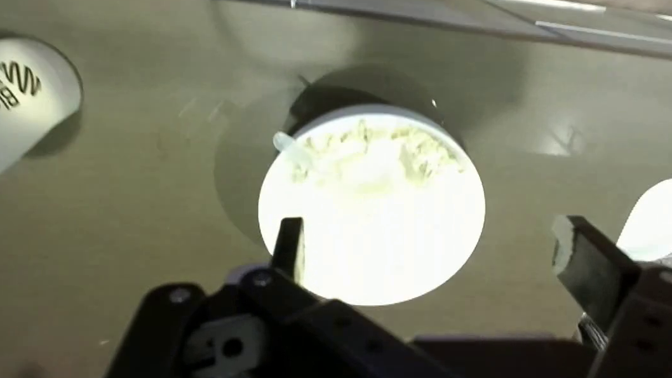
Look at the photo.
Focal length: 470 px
The surface at (495, 217) appears at a camera distance of 42 cm.
The surface at (381, 345) appears at a camera distance of 8 cm.
The surface at (370, 367) appears at a camera distance of 8 cm.
The surface at (166, 14) appears at a camera distance of 34 cm.
The surface at (584, 236) appears at a camera distance of 14 cm.
The surface at (379, 203) appears at a camera distance of 35 cm.
